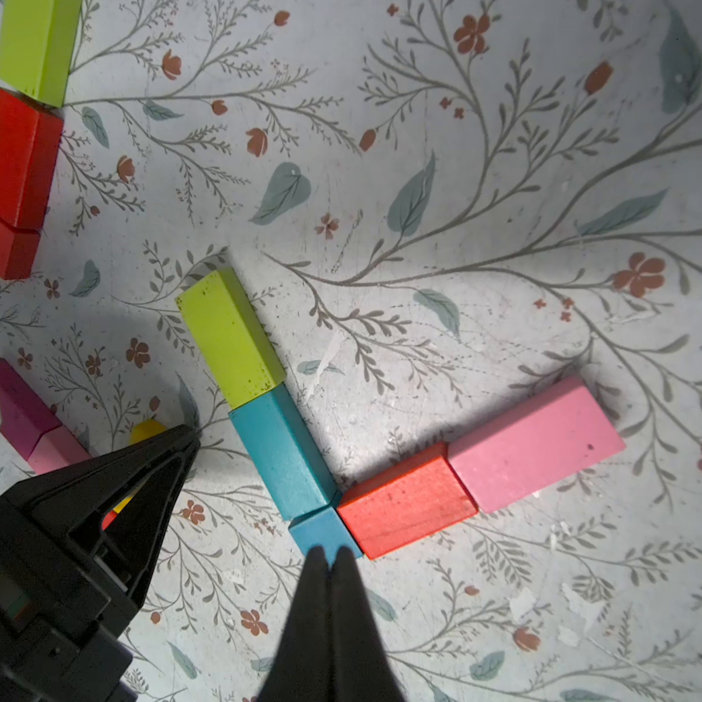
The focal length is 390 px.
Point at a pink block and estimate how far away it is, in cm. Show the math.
Pixel: (552, 434)
Opposite edges: (464, 486), (601, 410)
Size in the image = sqrt((601 - 464)^2 + (486 - 410)^2) = 157 px
True size: about 6.0 cm
Depth = focal length * true size / size in the image = 390 * 6.0 / 157 = 14.9 cm
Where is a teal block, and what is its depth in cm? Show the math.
Pixel: (267, 420)
Opposite edges: (256, 398), (314, 510)
Size in the image = sqrt((314 - 256)^2 + (510 - 398)^2) = 126 px
True size: about 6.0 cm
Depth = focal length * true size / size in the image = 390 * 6.0 / 126 = 18.6 cm
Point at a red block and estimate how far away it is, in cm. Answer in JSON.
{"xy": [26, 127], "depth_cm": 20.3}
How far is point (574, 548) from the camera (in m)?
0.176
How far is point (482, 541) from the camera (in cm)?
18.9
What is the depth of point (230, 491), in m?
0.228
